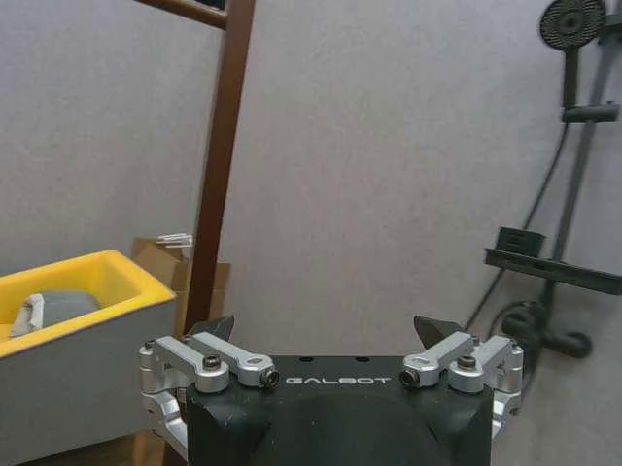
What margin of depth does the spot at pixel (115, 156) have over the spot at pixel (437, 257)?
0.84m

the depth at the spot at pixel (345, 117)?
1.33m

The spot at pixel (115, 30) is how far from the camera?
1.81m

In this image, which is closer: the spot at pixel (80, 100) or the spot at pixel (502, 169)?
The spot at pixel (502, 169)

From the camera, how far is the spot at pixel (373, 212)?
1.24m

